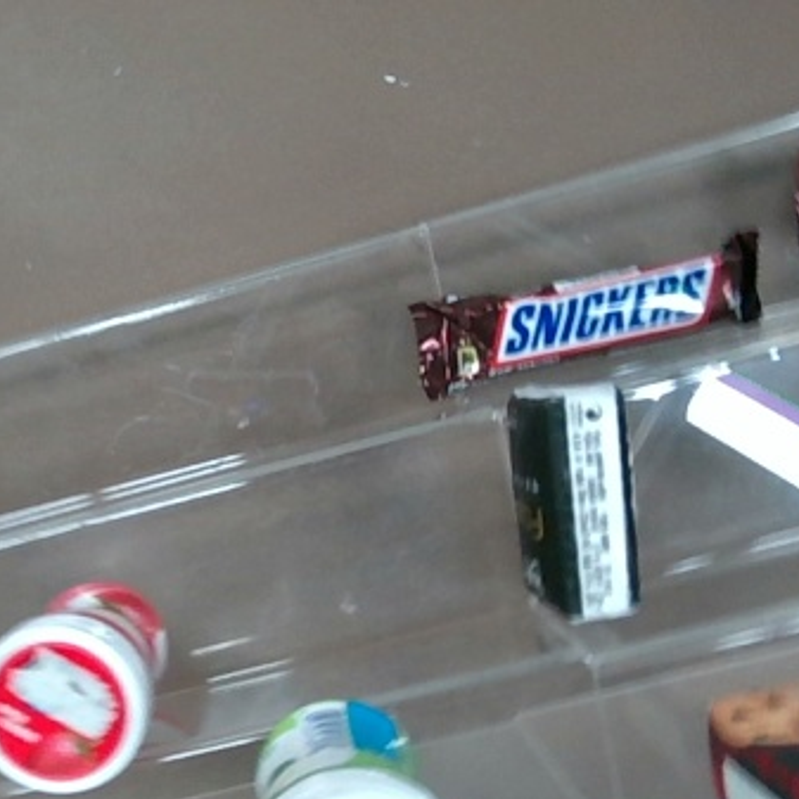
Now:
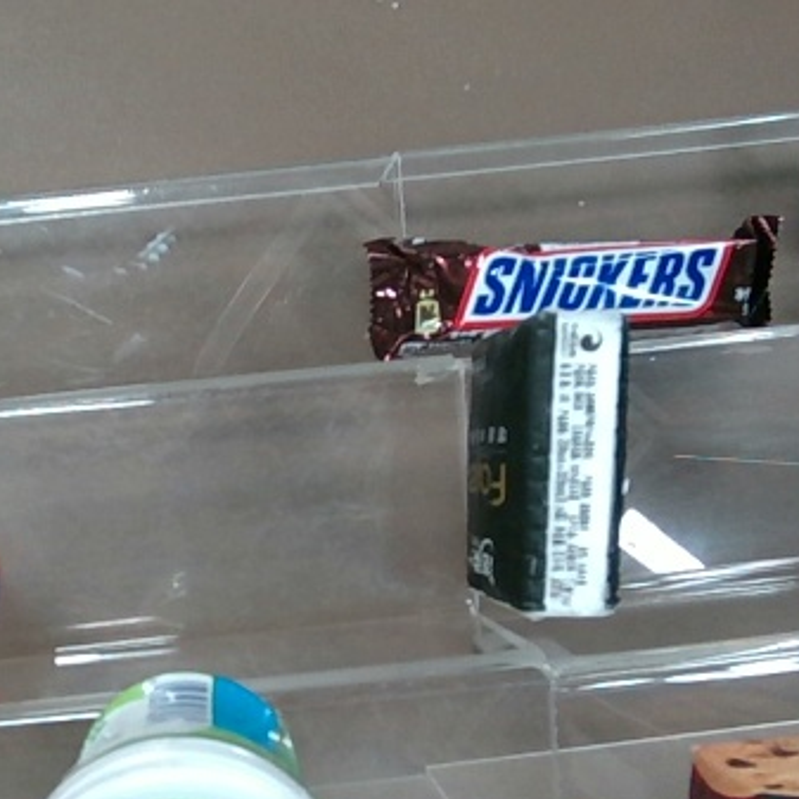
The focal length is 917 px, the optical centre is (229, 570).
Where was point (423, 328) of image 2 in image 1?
[465, 370]
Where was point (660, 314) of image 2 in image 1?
[664, 330]
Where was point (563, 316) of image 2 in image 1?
[569, 397]
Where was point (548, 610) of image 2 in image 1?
[586, 617]
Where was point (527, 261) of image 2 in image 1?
[545, 305]
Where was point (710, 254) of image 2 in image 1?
[701, 274]
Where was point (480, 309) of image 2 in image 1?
[510, 350]
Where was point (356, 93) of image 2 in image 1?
[383, 170]
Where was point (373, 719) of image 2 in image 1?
[464, 713]
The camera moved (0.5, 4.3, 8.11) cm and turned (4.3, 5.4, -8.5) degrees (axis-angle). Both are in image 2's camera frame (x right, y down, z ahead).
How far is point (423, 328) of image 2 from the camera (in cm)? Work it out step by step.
Match in image 1: (465, 370)
Lens distortion: small
Without the rotation = (465, 370) rotated by (-4.3, -5.4, 8.5) degrees = (394, 474)
Disparity in y = 474 - 328 = 146 px
Pixels from centre = 474 - 570 = -96 px
Depth = (focal length × move down - pixels from centre × move ahead) / disparity = (917 × 4.3 - (-96) × 8.11) / 146 = (3943.1 - (-778.56)) / 146 = 4721.66 / 146 = 32.3 cm
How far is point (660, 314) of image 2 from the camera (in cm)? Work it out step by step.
Match in image 1: (664, 330)
Lens distortion: small
Without the rotation = (664, 330) rotated by (-4.3, -5.4, 8.5) degrees = (581, 467)
Disparity in y = 467 - 314 = 153 px
Pixels from centre = 467 - 570 = -103 px
Depth = (focal length × move down - pixels from centre × move ahead) / disparity = (917 × 4.3 - (-103) × 8.11) / 153 = (3943.1 - (-835.33)) / 153 = 4778.43 / 153 = 31.2 cm
